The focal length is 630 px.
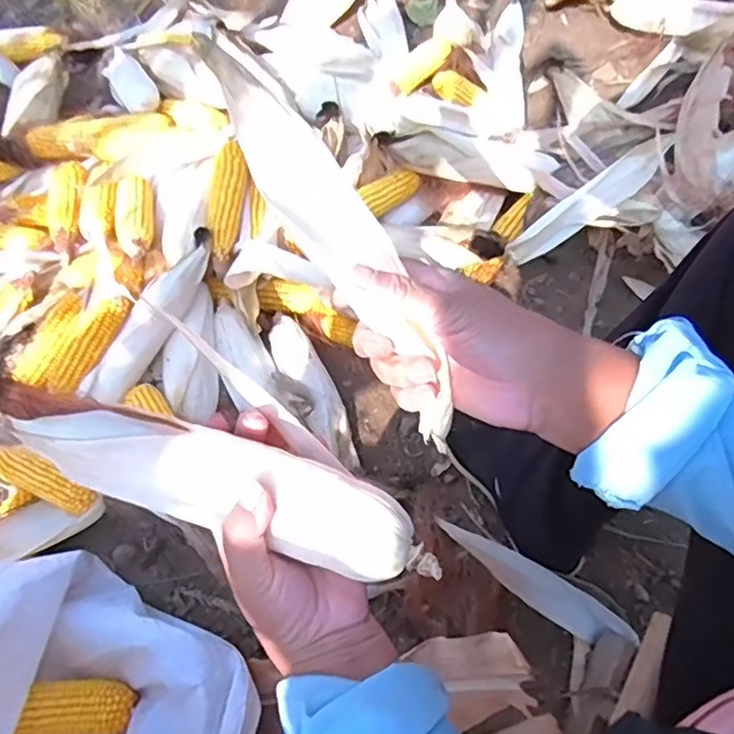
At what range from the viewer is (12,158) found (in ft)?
3.017

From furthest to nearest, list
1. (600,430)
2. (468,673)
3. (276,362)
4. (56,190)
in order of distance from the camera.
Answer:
(56,190) → (276,362) → (468,673) → (600,430)

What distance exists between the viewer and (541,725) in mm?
581

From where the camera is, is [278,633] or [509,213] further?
[509,213]

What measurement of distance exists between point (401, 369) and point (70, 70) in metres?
1.094

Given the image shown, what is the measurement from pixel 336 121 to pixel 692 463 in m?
0.733

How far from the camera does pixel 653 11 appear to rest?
3.368ft

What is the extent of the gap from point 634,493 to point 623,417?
0.041 m

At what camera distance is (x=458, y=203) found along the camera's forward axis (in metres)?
0.872

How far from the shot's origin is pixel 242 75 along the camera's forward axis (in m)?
0.342

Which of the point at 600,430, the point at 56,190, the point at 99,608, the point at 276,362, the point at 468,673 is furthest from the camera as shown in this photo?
the point at 56,190

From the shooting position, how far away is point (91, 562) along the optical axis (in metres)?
0.667

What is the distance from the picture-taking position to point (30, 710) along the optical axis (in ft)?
1.965

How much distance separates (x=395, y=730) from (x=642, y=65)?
3.641ft

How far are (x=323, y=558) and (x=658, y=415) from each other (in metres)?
0.186

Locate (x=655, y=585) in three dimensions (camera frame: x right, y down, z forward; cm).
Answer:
(30.8, 23.4, 66.9)

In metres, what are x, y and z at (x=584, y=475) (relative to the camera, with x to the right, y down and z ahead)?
(0.116, 0.058, 0.332)

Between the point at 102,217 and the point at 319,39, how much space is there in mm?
522

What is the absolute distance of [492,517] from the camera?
71.3 cm

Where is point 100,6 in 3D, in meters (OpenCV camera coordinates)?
(-0.517, -0.701, 1.218)

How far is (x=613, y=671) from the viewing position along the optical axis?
2.012 ft

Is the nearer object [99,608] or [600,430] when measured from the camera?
[600,430]

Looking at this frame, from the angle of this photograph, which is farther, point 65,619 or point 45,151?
point 45,151
